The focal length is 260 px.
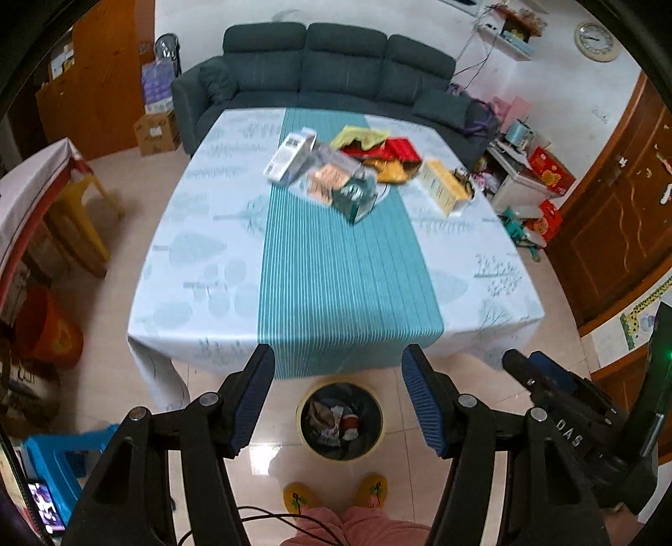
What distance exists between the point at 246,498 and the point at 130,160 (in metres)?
2.33

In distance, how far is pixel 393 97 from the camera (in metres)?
1.52

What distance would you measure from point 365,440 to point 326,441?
15.3cm

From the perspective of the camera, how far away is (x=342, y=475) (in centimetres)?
71.3

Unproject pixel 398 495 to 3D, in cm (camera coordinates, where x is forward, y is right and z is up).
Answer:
(68.3, 22.8, -76.3)

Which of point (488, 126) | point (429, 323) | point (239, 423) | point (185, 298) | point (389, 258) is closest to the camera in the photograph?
point (239, 423)

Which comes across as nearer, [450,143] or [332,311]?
[332,311]

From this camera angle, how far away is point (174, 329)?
0.26 metres

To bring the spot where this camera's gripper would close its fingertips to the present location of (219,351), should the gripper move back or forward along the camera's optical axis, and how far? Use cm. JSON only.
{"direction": "forward", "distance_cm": 14.8}

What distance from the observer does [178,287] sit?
0.28 meters

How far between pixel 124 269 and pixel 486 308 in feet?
4.65

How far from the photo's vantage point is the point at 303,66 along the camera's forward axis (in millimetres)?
1335

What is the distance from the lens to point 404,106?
1530mm

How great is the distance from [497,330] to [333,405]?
25.30 inches

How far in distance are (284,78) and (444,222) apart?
5.639 ft

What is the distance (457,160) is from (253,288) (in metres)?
0.62

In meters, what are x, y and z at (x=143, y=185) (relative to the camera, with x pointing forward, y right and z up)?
(1.273, -1.264, 0.654)

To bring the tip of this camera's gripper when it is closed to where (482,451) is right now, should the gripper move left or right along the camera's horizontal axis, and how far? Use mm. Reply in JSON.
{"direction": "right", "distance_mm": 42}

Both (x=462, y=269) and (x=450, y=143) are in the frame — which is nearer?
(x=462, y=269)

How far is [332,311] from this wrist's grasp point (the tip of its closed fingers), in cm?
17.2

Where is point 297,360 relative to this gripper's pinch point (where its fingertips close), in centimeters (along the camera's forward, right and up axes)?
(20.1, -4.9, -6.7)

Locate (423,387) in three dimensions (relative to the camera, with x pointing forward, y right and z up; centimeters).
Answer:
(8.9, 3.4, -3.9)

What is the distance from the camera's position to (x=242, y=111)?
1.886 ft

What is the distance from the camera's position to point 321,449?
699mm

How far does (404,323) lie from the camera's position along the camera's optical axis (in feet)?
1.01

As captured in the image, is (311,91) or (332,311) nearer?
(332,311)

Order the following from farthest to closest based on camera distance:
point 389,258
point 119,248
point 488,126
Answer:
point 488,126 → point 119,248 → point 389,258
